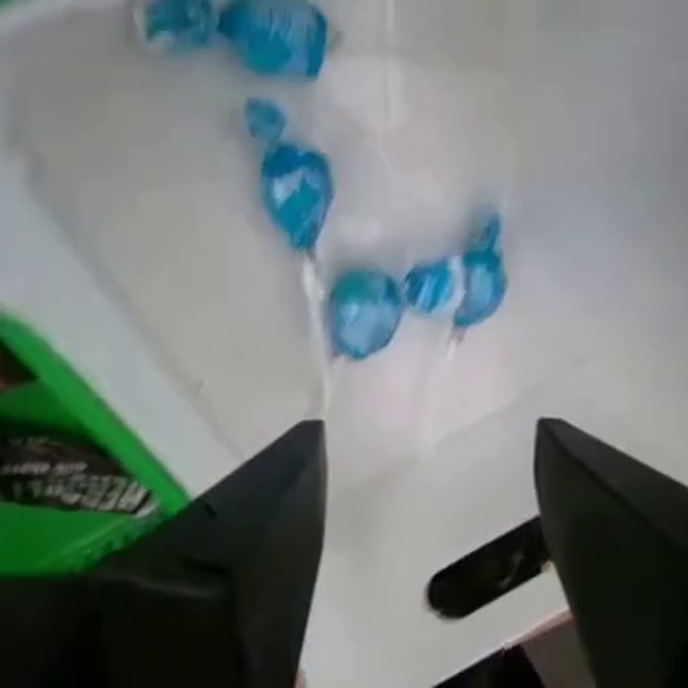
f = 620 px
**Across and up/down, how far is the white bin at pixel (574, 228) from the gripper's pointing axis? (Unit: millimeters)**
Right: 53 mm; up: 20 mm

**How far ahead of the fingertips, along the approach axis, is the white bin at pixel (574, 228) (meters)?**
About 0.108 m

